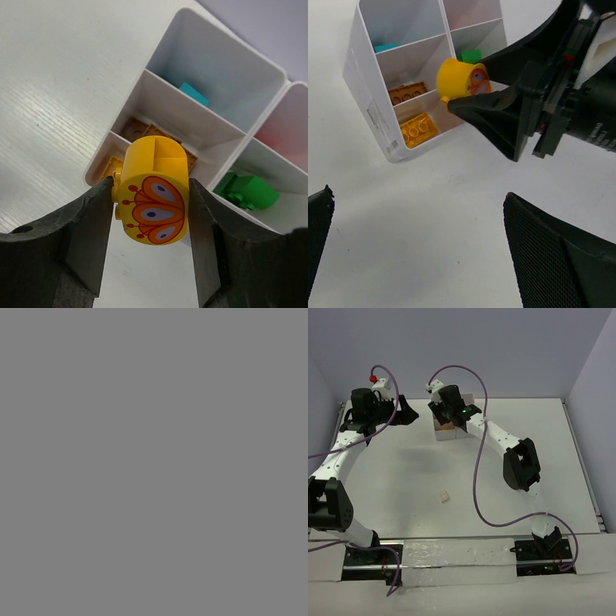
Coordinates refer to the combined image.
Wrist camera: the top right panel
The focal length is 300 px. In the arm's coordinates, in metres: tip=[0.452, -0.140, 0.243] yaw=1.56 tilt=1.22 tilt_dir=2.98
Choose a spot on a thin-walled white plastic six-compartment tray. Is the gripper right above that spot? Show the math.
Thin-walled white plastic six-compartment tray: at (369, 83)
Where the gripper would land: (349, 230)
Gap right in the picture ≈ -0.004 m
Gap up in the picture ≈ 0.151 m
Picture right, in the arm's axes = (cos(yaw), sin(yaw)) = (cos(1.56), sin(1.56)) = (0.011, 1.000)
Picture up, in the arm's axes = (-sin(yaw), cos(yaw)) = (-1.000, 0.011)
Move = gap right × picture right + gap up × picture up = -0.004 × (0.011, 1.000) + 0.151 × (-1.000, 0.011) = (-0.151, -0.002) m
Target = tip + move = (0.452, -0.140) + (-0.151, -0.002) = (0.301, -0.142) m
Distance to move = √((-0.151)² + (-0.002)²) = 0.151 m
Lined up (within 0.02 m)? 0.151 ≥ 0.02, so no
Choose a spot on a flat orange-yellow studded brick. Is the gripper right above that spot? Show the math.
Flat orange-yellow studded brick: at (418, 129)
Where the gripper would land: (349, 230)
Gap right in the picture ≈ 0.074 m
Gap up in the picture ≈ 0.132 m
Picture right, in the arm's axes = (cos(yaw), sin(yaw)) = (cos(1.56), sin(1.56)) = (0.011, 1.000)
Picture up, in the arm's axes = (-sin(yaw), cos(yaw)) = (-1.000, 0.011)
Move = gap right × picture right + gap up × picture up = 0.074 × (0.011, 1.000) + 0.132 × (-1.000, 0.011) = (-0.131, 0.075) m
Target = tip + move = (0.452, -0.140) + (-0.131, 0.075) = (0.321, -0.065) m
Distance to move = √((-0.131)² + 0.075²) = 0.151 m
Lined up (within 0.02 m)? 0.151 ≥ 0.02, so no
